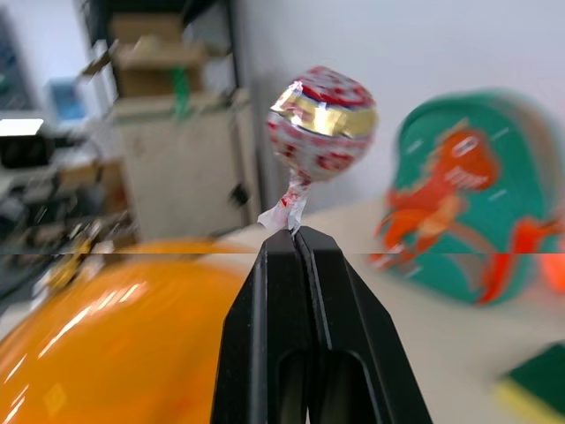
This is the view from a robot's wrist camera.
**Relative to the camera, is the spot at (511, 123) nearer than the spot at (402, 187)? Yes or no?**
yes

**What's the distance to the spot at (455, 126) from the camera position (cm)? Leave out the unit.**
48

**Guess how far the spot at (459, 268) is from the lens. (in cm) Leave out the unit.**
48

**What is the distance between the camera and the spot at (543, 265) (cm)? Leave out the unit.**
43

